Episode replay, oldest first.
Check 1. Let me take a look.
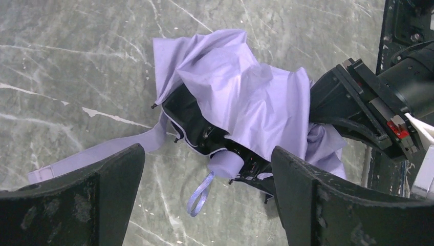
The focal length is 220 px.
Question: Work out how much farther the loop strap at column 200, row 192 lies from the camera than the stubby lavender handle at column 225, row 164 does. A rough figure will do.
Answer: Roughly 55 mm

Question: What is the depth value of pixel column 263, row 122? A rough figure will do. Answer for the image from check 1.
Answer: Roughly 250 mm

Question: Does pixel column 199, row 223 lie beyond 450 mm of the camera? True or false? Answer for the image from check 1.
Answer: False

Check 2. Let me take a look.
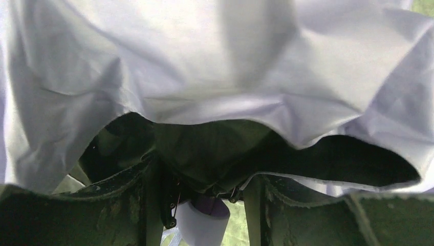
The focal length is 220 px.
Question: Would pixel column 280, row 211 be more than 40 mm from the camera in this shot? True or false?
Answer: True

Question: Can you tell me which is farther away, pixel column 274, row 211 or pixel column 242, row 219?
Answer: Pixel column 242, row 219

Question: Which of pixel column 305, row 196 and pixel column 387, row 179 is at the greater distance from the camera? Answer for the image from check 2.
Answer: Pixel column 387, row 179

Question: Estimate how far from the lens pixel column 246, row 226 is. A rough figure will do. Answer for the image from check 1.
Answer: Roughly 308 mm

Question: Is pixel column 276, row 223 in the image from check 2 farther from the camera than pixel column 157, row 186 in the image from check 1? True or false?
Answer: False

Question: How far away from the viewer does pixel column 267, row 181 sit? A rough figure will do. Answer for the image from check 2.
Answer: Roughly 87 mm

